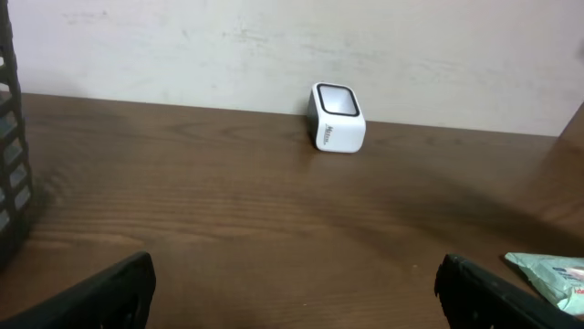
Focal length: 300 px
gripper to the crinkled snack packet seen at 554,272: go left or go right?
Right.

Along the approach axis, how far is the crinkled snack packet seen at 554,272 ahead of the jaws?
6.8 inches.

